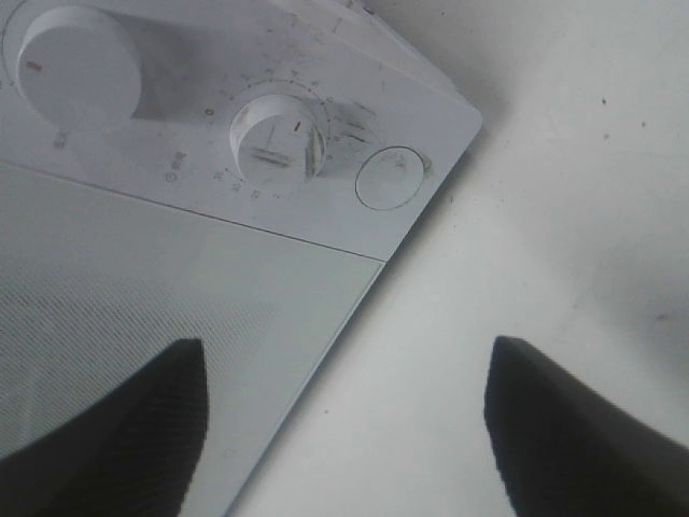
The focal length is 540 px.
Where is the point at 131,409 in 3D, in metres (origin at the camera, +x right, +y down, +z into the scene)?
(-0.034, 0.027, 0.086)

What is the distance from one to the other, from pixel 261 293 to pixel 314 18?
0.445ft

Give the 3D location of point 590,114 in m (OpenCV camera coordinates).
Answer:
(0.104, -0.052, 0.230)

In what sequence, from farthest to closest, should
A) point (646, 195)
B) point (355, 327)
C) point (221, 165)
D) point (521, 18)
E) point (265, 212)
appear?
point (355, 327) → point (521, 18) → point (265, 212) → point (221, 165) → point (646, 195)

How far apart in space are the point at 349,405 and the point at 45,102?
228mm

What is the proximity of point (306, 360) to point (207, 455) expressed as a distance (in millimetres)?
96

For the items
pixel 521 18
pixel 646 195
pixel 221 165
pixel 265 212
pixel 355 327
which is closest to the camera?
pixel 646 195

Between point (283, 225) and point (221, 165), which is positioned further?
point (283, 225)

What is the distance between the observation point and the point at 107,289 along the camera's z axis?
248mm

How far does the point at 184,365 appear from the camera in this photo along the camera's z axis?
0.10 metres

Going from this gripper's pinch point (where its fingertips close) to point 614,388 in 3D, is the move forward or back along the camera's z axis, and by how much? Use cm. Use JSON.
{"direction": "forward", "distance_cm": 7.3}

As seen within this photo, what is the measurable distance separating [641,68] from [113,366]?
0.28 metres

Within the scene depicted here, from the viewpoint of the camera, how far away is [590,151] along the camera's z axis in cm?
22.5

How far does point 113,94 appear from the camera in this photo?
0.18 metres

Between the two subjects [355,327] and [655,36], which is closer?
[655,36]

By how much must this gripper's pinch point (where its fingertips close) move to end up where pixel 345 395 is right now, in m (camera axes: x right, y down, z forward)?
(0.000, 0.065, 0.207)

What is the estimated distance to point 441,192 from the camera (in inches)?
11.65

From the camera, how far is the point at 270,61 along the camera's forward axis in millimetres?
206

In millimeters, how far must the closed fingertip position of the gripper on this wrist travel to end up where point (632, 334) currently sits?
125

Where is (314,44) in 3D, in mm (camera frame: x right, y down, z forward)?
(-11, -74, 207)

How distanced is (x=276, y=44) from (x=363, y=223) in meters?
0.10

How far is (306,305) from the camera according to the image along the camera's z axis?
293mm

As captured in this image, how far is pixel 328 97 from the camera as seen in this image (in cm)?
22.2

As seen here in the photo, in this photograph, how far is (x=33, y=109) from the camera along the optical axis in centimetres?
17.6

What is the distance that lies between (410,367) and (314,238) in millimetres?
86

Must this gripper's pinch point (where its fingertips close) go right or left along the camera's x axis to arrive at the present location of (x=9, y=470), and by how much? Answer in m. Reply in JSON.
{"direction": "left", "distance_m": 0.043}

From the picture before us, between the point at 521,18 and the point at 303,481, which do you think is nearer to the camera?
the point at 521,18
